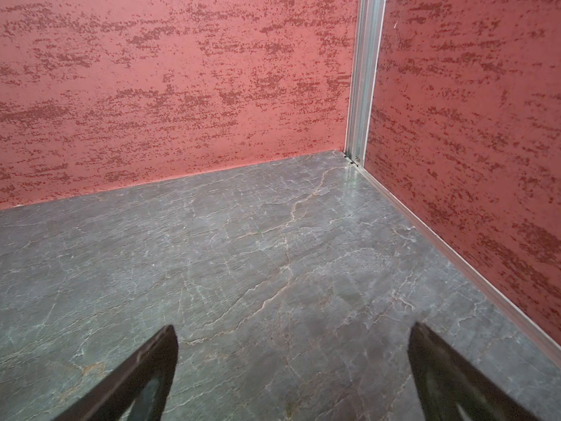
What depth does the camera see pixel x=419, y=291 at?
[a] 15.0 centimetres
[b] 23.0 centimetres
[b] 23.0 centimetres

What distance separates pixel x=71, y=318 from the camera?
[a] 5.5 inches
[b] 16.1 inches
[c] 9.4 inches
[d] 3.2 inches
[c] 9.4 inches

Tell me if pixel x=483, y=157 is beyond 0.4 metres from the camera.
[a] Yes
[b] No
[b] No

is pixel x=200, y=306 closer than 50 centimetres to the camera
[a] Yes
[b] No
[a] Yes

